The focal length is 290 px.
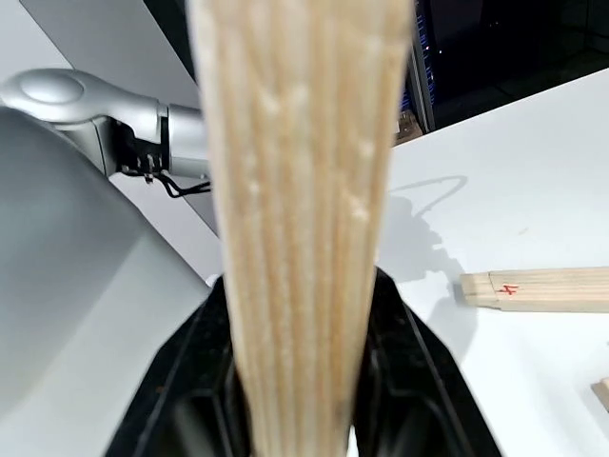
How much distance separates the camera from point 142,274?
199 mm

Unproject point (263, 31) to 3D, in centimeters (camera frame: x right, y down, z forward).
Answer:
(-0.6, -3.0, 4.1)

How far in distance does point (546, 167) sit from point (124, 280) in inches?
19.17

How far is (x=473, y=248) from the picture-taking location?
33.8 cm

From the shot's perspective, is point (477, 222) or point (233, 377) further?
point (477, 222)

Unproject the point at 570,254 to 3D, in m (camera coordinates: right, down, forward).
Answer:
(0.262, 0.009, 0.284)

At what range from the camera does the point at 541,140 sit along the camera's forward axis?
41.2 centimetres

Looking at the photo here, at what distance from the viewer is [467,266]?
0.324 m

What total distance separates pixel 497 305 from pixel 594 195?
0.186 meters

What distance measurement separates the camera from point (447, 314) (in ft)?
0.963

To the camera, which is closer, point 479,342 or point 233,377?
point 233,377

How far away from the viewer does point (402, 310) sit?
6.6 centimetres

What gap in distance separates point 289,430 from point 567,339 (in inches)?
11.12

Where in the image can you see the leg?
[304,190]

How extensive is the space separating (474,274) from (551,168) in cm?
20.7

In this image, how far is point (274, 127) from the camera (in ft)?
0.148

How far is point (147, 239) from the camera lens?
0.213 meters

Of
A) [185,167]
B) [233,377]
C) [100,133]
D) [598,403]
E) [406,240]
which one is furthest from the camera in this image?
[406,240]
